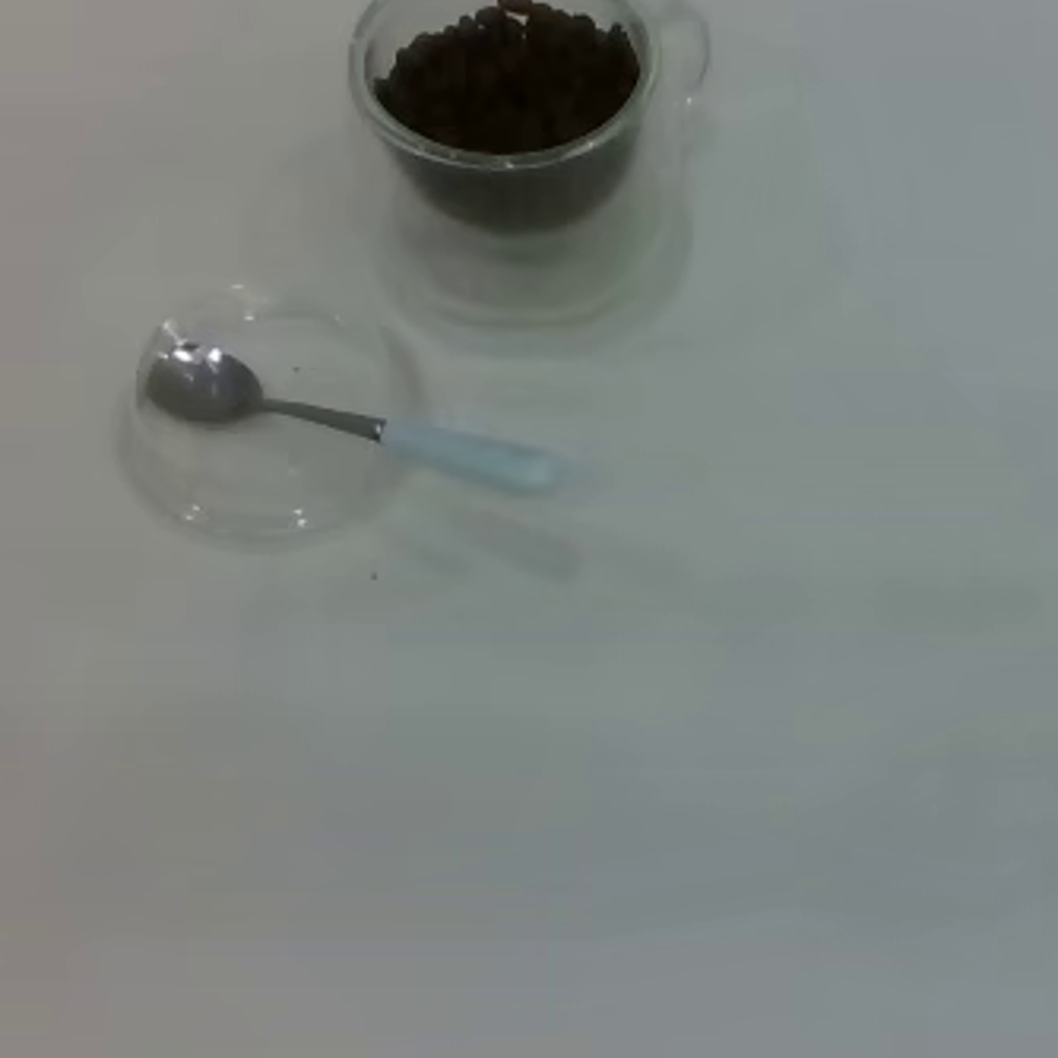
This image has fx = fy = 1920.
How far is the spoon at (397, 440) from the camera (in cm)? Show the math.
Real size ≈ 12.5 cm
Opposite edges: (151, 370), (553, 485)
Size in pixels = √((553 - 151)² + (485 - 370)²) = 418 px
Depth = focal length · real size / size in pixels = 1920 · 12.5 / 418 = 57.4 cm
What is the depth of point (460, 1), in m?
0.568
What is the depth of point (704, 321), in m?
0.594
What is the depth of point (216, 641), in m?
0.529
